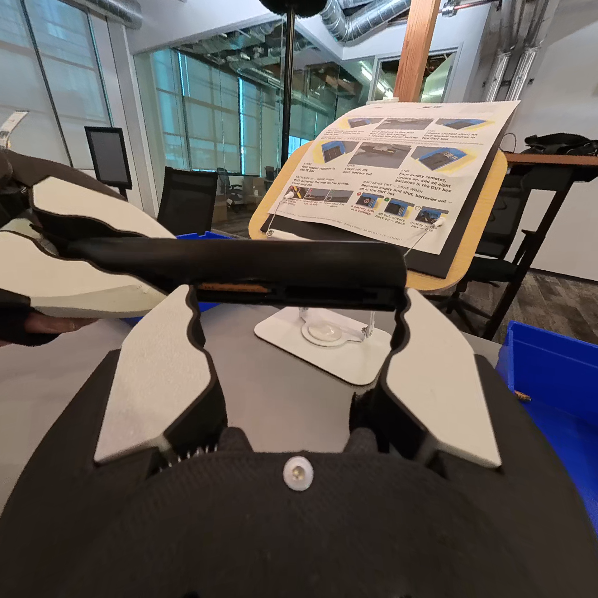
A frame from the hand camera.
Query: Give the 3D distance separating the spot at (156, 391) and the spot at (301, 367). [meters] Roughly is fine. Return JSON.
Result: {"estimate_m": 0.33}
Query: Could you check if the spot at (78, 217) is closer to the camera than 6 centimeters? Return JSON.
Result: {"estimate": false}
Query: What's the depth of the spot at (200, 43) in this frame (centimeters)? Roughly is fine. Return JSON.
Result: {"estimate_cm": 389}
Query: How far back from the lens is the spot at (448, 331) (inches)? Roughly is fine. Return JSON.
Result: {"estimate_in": 4}
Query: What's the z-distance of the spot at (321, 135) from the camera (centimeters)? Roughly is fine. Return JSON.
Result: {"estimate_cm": 47}
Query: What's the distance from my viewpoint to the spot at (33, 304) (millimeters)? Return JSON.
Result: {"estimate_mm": 108}
